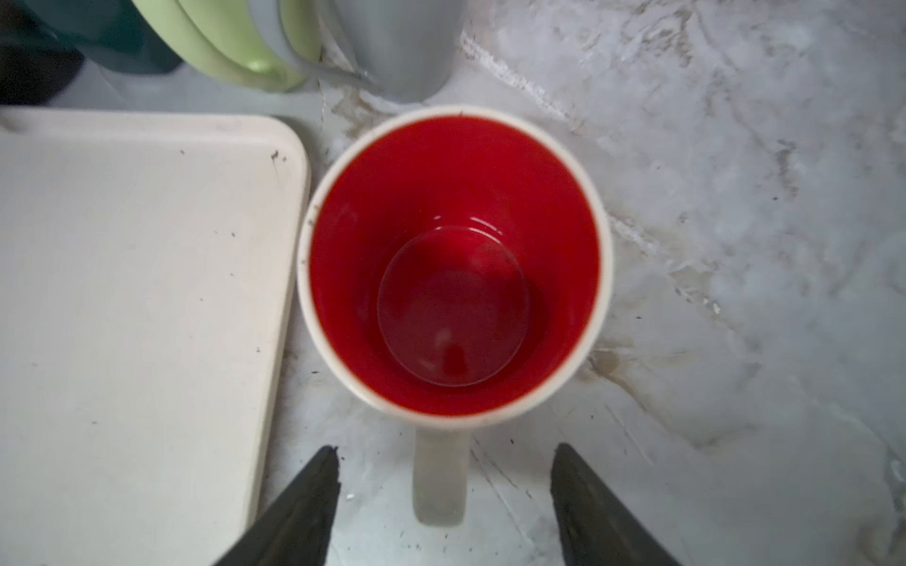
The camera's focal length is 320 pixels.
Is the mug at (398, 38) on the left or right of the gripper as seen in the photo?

Left

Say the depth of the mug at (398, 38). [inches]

5.6in

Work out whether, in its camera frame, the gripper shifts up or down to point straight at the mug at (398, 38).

Up

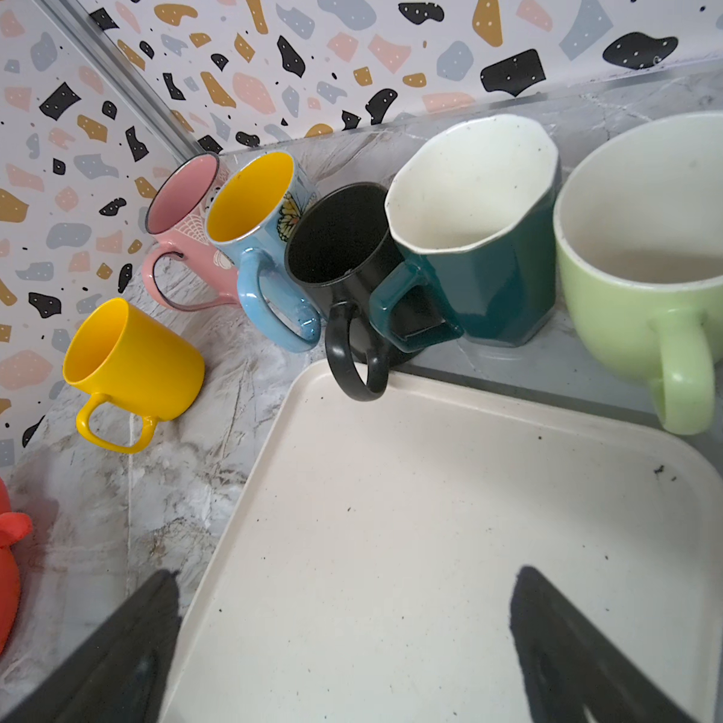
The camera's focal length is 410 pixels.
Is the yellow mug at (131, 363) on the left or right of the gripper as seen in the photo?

Left

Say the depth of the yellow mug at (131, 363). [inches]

13.5in

